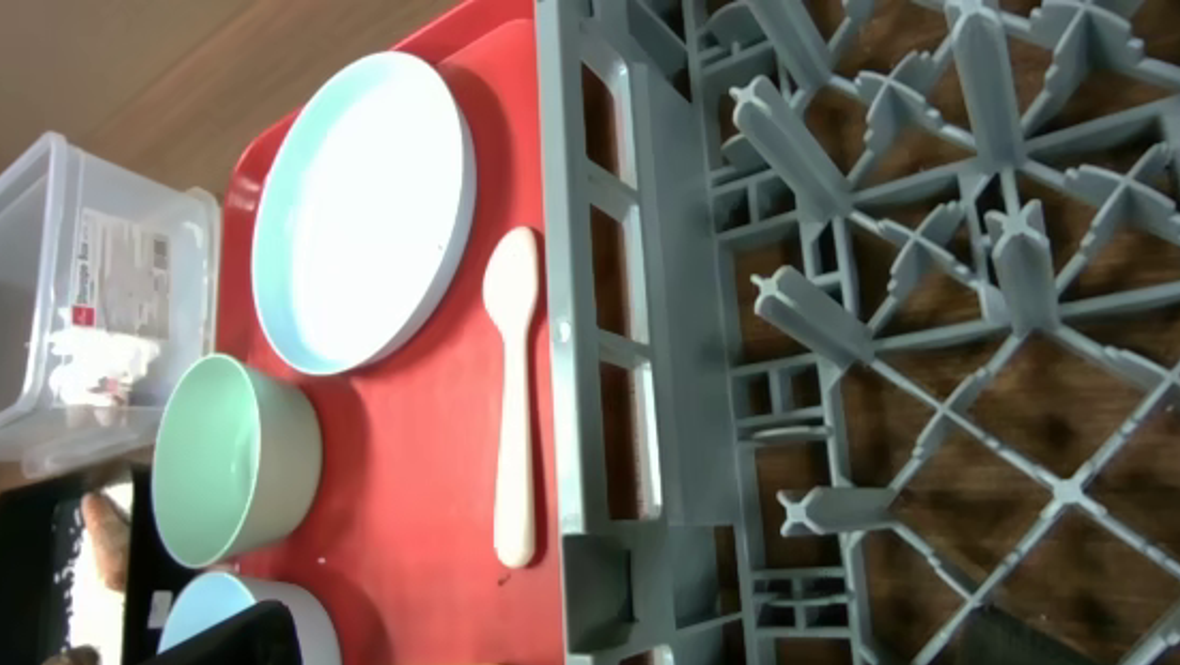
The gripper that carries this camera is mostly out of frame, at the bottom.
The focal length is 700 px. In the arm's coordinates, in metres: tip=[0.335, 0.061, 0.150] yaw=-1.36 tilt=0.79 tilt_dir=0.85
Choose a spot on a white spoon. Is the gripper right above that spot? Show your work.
White spoon: pixel (514, 268)
Spot straight below the gripper: (878, 563)
Offset right in the image ≈ -0.158 m
Offset up in the image ≈ 0.129 m
Image right, in the arm's axes = (cos(yaw), sin(yaw)) = (cos(-1.36), sin(-1.36)) = (0.209, -0.978)
Image up, in the arm's axes = (-sin(yaw), cos(yaw)) = (0.978, 0.209)
Move = offset right × image right + offset up × image up = -0.158 × (0.209, -0.978) + 0.129 × (0.978, 0.209) = (0.093, 0.181) m
New position = tip + move = (0.335, 0.061) + (0.093, 0.181) = (0.428, 0.242) m
Length of the move = √(0.093² + 0.181²) = 0.203 m
Lined up (within 0.02 m)? 0.203 ≥ 0.02, so no
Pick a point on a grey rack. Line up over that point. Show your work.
Grey rack: pixel (747, 52)
Spot straight below the gripper: (878, 563)
Offset right in the image ≈ -0.034 m
Offset up in the image ≈ 0.189 m
Image right, in the arm's axes = (cos(yaw), sin(yaw)) = (cos(-1.36), sin(-1.36)) = (0.209, -0.978)
Image up, in the arm's axes = (-sin(yaw), cos(yaw)) = (0.978, 0.209)
Move = offset right × image right + offset up × image up = -0.034 × (0.209, -0.978) + 0.189 × (0.978, 0.209) = (0.178, 0.073) m
New position = tip + move = (0.335, 0.061) + (0.178, 0.073) = (0.513, 0.134) m
Length of the move = √(0.178² + 0.073²) = 0.192 m
Lined up before moving (within 0.02 m)? 0.192 ≥ 0.02, so no
